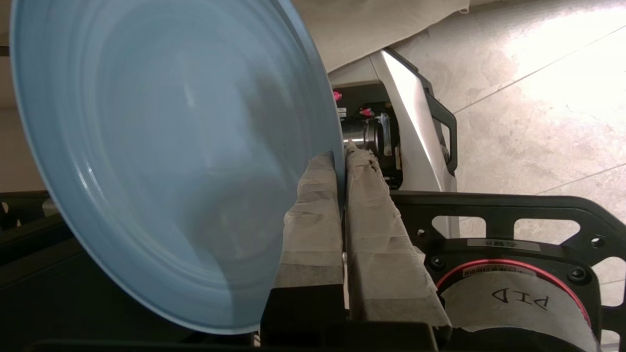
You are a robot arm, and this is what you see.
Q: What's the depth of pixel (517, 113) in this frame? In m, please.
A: Looks like 0.912 m.
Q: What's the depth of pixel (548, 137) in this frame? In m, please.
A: Looks like 0.901 m.
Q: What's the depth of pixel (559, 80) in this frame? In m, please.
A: Looks like 0.848 m.
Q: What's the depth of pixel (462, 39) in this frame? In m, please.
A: Looks like 0.912 m.
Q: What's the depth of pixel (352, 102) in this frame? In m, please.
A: Looks like 0.844 m.
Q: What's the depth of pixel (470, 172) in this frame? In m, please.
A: Looks like 1.015 m.
